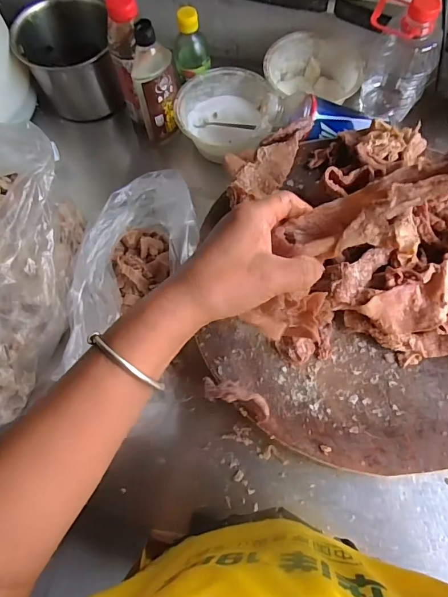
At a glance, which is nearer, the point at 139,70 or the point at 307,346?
the point at 307,346

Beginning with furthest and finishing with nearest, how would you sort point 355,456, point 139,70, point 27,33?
point 27,33
point 139,70
point 355,456

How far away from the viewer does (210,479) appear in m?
0.52

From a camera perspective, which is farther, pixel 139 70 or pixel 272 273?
pixel 139 70

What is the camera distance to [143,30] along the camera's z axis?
21.75 inches

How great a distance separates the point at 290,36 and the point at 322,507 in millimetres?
733

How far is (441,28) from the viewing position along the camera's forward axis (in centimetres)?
57.4

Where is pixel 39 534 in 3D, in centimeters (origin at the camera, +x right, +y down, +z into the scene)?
(-11.0, 14.0, 24.1)

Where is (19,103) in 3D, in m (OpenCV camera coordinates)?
(-0.356, -0.338, 0.704)

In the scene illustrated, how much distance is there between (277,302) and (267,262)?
4.1cm

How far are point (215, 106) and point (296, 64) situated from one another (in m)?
0.17

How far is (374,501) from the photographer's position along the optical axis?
1.658ft

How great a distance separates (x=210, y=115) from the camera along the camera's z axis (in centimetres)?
69.4

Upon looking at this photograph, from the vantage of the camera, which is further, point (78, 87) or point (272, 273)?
point (78, 87)

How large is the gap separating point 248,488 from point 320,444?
125 millimetres

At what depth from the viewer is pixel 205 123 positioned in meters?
0.69

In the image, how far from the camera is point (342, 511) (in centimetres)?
49.9

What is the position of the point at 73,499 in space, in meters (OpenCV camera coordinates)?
(-0.097, 0.130, 0.262)

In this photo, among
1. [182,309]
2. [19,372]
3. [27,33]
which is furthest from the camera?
[27,33]

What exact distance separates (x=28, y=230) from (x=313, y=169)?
39.5 cm

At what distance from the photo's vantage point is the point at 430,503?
50.1 cm

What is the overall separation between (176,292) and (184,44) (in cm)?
58.0

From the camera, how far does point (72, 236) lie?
2.021ft
